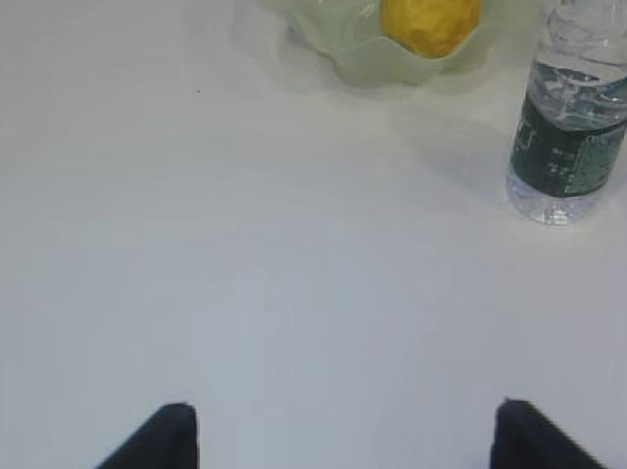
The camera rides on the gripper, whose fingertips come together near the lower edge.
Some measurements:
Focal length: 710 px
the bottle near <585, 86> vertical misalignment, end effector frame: Up by 2.9 centimetres
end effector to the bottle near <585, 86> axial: 26.5 centimetres
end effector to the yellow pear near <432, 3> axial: 42.2 centimetres
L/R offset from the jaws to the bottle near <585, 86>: Right by 12.3 centimetres
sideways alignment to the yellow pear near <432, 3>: Right by 6.5 centimetres
